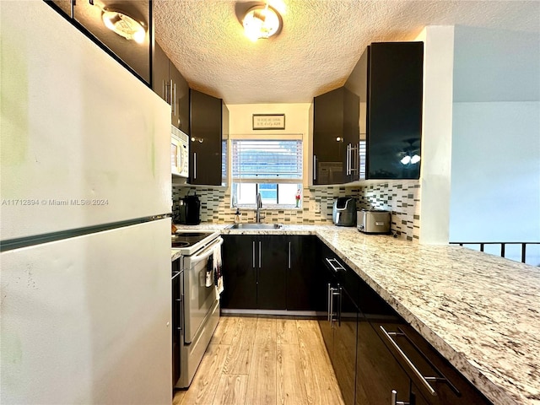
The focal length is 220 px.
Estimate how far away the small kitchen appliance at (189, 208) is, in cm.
263.1
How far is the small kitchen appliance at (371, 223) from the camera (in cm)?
193.6
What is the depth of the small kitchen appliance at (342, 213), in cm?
255.9
